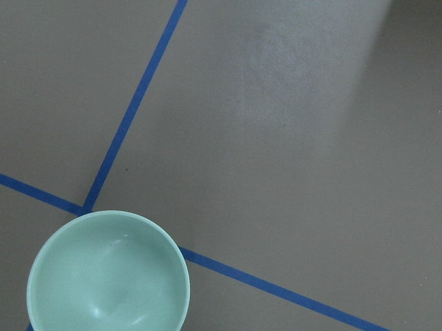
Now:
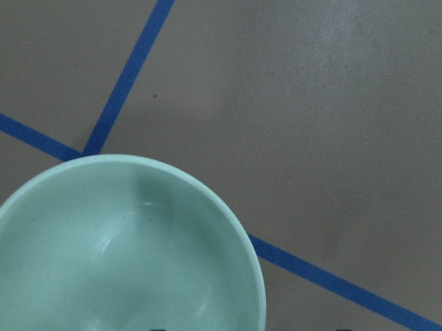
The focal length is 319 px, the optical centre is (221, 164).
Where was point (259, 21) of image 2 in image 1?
[187, 123]
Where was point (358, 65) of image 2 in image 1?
[244, 147]
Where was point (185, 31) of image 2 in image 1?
[143, 131]
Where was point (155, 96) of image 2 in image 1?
[126, 170]
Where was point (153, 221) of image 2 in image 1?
[128, 245]
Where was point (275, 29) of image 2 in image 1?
[196, 128]
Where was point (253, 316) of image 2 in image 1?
[184, 292]
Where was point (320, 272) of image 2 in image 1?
[230, 269]
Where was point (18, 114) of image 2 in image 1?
[41, 185]
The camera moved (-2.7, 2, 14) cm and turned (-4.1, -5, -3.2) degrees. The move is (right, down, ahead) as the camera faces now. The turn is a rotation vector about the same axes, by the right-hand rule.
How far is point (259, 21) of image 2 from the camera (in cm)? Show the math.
Same point in image 1: (187, 123)
Lens distortion: small
Corrected for the turn = (187, 123) rotated by (4.1, 5, 3.2) degrees = (218, 99)
Shift in y = 99 - 21 = 78 px
Pixels from centre = 99 - 164 = -65 px
Depth = (focal length * move down - pixels from centre * move ahead) / shift = (319 * 2 - (-65) * 14) / 78 = (638 - (-910)) / 78 = 1548 / 78 = 19.8 cm
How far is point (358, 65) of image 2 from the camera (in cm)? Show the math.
Same point in image 1: (244, 147)
Lens distortion: small
Corrected for the turn = (244, 147) rotated by (4.1, 5, 3.2) degrees = (274, 126)
Shift in x = 274 - 358 = -84 px
Pixels from centre = 274 - 221 = 53 px
Depth = (focal length * move right - pixels from centre * move ahead) / shift = (319 * (-2.7) - 53 * 14) / (-84) = (-861.3 - 742) / (-84) = -1603.3 / (-84) = 19.1 cm
